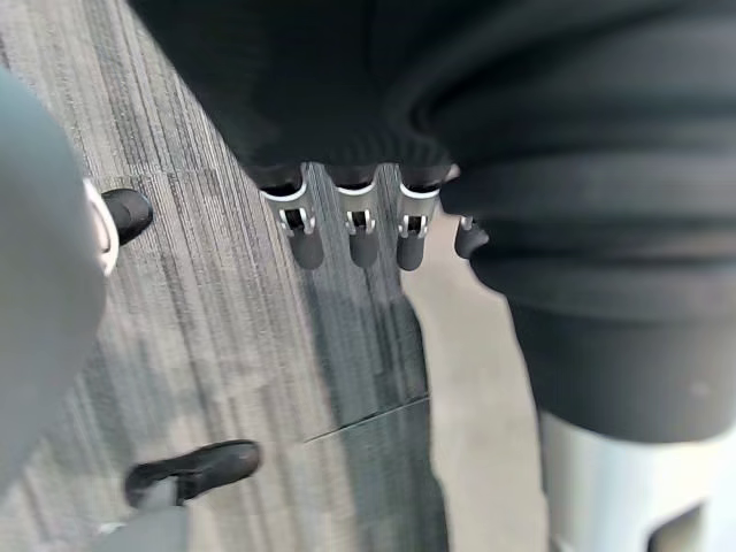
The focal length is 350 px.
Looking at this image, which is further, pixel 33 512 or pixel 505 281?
pixel 33 512

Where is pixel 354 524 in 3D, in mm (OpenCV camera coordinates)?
(-44, 457, 669)

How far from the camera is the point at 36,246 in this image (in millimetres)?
157

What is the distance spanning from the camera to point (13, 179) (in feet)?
0.480

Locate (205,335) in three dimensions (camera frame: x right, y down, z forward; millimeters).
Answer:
(-278, 78, 562)

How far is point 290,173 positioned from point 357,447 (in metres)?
0.645

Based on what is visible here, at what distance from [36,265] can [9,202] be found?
2.9 centimetres

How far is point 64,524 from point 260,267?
1.576 ft

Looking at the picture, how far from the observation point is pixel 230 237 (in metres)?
0.564

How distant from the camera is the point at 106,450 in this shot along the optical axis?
52.9cm

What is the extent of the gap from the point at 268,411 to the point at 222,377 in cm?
9.7

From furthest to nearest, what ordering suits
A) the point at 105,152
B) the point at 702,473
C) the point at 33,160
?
the point at 105,152 → the point at 33,160 → the point at 702,473

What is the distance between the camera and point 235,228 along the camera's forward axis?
1.854 ft

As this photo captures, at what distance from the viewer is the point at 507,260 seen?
62 millimetres

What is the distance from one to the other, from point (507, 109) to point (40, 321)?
0.694 feet

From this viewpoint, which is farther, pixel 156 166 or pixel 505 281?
pixel 156 166

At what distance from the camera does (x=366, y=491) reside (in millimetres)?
672

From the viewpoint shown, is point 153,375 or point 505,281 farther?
point 153,375

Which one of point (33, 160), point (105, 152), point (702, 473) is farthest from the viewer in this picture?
point (105, 152)

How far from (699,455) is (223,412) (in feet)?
2.068

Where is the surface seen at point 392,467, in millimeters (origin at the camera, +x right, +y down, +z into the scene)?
(30, 357, 689)

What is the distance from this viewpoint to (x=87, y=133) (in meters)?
0.491

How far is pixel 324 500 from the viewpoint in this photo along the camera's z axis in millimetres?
644
